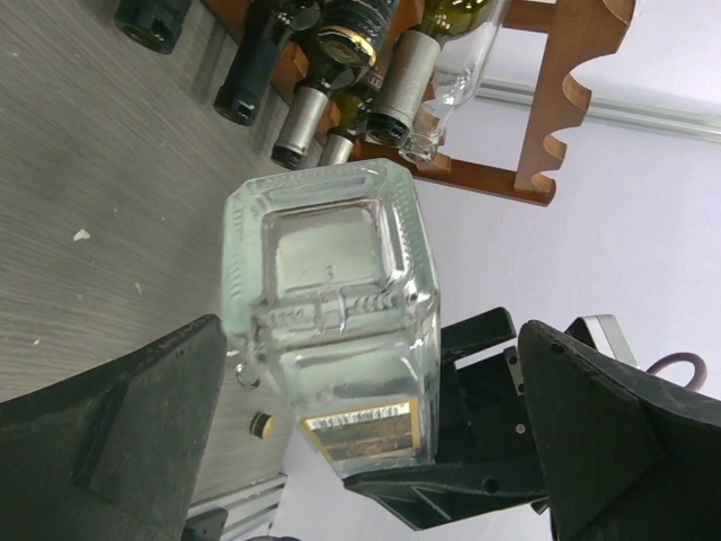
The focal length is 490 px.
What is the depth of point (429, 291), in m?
0.138
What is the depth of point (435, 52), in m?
0.315
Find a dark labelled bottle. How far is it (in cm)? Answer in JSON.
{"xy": [138, 23], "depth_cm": 23.6}
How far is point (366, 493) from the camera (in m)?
0.264
